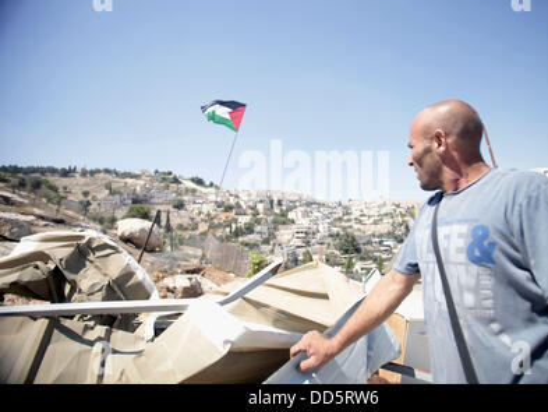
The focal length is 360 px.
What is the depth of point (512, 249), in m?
0.85
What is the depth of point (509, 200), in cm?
86.8
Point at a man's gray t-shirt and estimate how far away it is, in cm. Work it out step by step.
Location: (508, 278)
Edges: (502, 172), (511, 381)
Span in pixels = √((511 - 502)² + (381 - 172)²) = 209 px
Actual span ≈ 49.1 cm
Distance from the camera = focal length · actual span / span in pixels = 360 · 49.1 / 209 = 84.6 cm
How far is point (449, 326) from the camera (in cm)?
94.3
